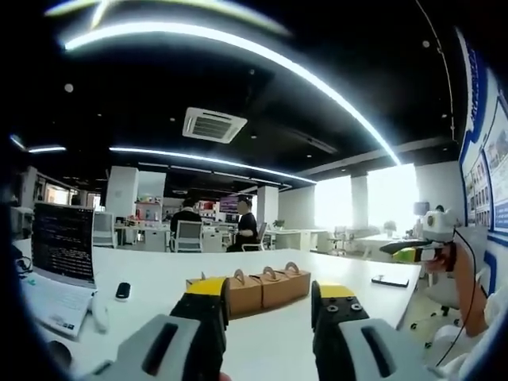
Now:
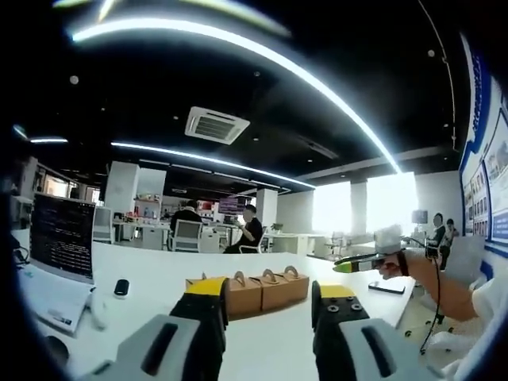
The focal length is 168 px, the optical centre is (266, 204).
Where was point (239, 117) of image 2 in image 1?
[236, 115]
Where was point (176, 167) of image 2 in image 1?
[175, 169]
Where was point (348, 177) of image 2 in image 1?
[348, 171]
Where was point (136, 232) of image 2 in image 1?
[138, 235]
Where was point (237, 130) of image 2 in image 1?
[235, 129]
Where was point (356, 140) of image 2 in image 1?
[355, 134]
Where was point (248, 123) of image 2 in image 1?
[245, 121]
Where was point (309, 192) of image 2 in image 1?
[310, 187]
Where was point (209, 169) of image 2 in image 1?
[208, 169]
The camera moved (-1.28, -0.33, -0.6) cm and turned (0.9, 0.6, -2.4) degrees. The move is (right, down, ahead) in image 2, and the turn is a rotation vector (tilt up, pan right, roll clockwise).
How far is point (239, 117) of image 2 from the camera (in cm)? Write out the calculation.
Same point in image 1: (236, 115)
Lens distortion: too large to triangulate
Depth by eye ≈ 221.2 cm
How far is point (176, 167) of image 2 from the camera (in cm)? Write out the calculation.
Same point in image 1: (175, 169)
Lens distortion: too large to triangulate
Depth by eye ≈ 467.2 cm
